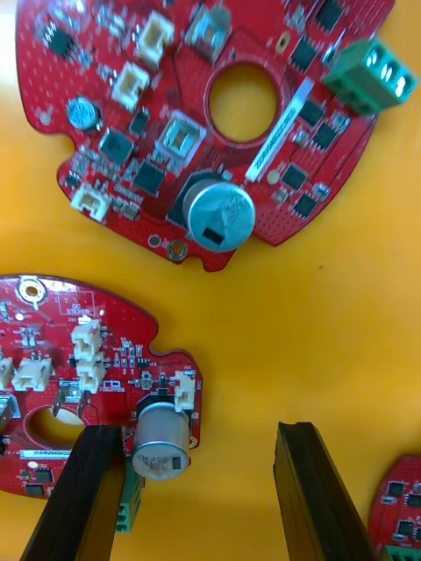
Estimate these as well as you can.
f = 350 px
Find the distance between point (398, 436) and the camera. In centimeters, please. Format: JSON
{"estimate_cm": 12.7}
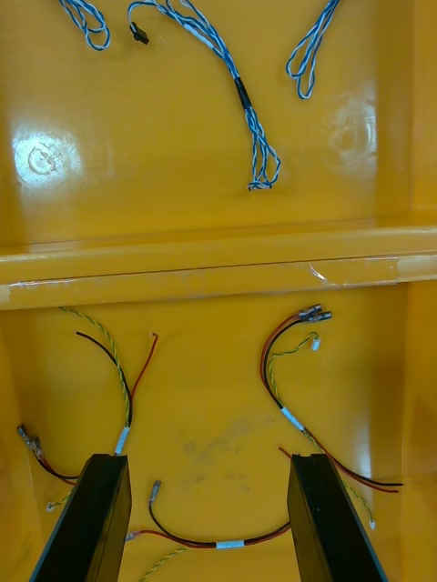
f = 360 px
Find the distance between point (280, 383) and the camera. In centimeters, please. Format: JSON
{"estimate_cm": 27.4}
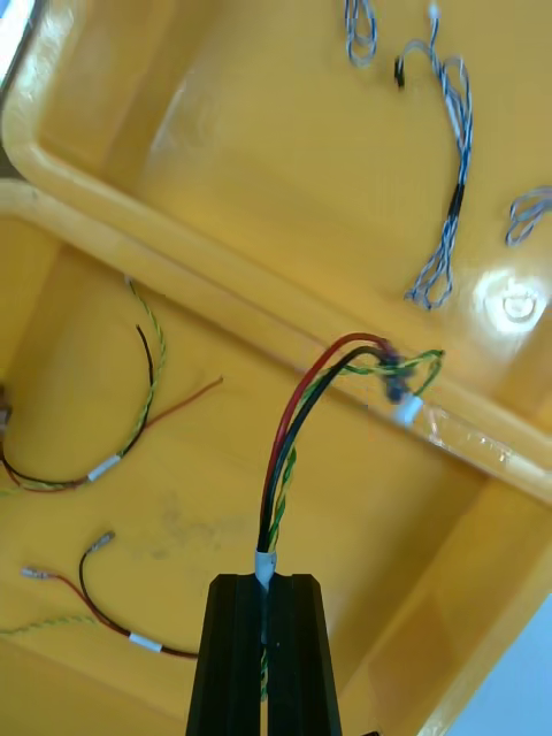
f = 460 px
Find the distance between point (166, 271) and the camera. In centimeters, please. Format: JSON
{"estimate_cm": 20.6}
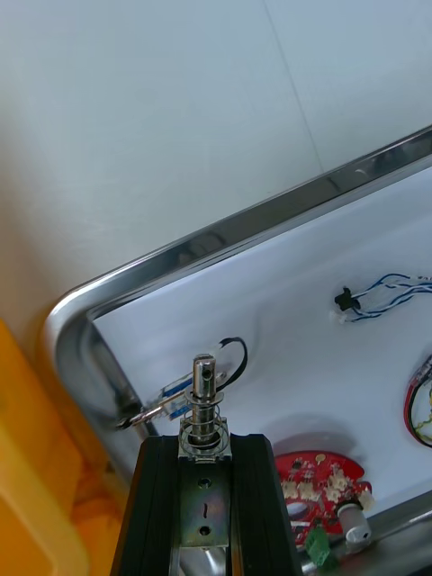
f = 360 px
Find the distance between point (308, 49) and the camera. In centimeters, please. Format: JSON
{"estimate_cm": 17.9}
